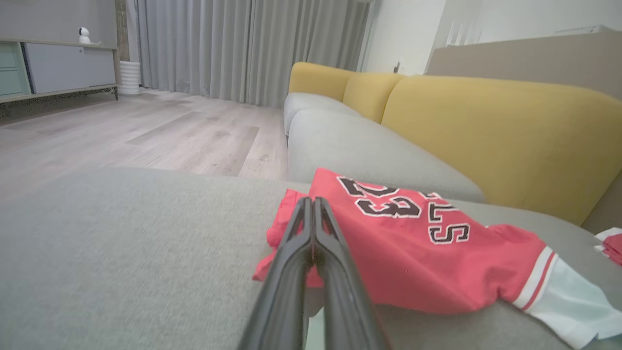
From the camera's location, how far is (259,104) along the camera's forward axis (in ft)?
11.536

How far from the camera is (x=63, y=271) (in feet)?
0.631

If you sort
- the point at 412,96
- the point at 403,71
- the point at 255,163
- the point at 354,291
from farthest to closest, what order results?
the point at 403,71, the point at 255,163, the point at 412,96, the point at 354,291

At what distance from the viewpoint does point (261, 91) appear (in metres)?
3.437

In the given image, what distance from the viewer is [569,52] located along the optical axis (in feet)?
2.603

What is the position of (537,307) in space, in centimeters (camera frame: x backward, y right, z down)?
(-22.7, 22.7, 12.1)

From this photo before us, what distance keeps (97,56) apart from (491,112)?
2.838m

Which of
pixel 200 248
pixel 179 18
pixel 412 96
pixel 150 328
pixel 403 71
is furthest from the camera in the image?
pixel 179 18

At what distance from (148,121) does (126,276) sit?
210.0 cm

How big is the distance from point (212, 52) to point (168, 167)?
267.1 centimetres

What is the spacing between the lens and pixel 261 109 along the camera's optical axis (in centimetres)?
324.2

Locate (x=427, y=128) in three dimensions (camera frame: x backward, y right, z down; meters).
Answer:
(-1.115, 0.548, -0.276)

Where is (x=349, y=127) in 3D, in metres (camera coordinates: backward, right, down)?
(-1.076, 0.171, -0.266)

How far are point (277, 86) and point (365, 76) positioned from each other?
1703 millimetres

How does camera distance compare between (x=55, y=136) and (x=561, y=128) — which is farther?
(x=55, y=136)

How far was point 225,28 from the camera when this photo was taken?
304.7 centimetres

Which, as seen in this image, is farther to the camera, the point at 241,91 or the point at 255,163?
the point at 241,91

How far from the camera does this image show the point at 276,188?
403mm

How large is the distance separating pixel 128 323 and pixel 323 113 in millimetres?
1324

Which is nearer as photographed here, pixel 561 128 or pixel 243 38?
pixel 561 128

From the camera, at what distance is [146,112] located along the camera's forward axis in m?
2.117

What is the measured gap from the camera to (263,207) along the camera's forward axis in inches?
13.04

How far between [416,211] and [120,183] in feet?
1.365
